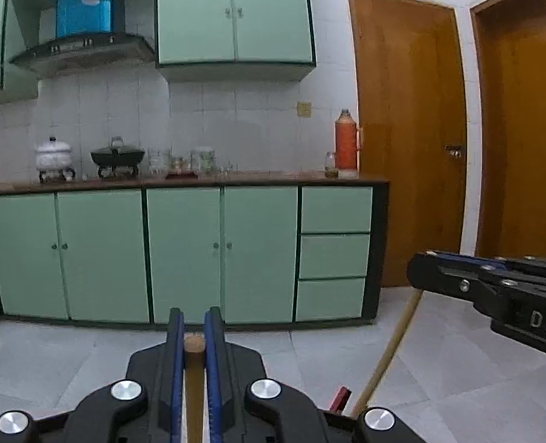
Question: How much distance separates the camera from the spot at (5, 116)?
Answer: 190.2 cm

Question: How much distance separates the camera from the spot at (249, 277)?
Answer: 177.2 cm

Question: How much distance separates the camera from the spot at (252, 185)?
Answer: 168.3 cm

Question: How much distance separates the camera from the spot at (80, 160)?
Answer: 203.5 cm

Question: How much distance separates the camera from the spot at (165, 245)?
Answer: 169.0 cm

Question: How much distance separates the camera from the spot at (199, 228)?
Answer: 169.3 cm

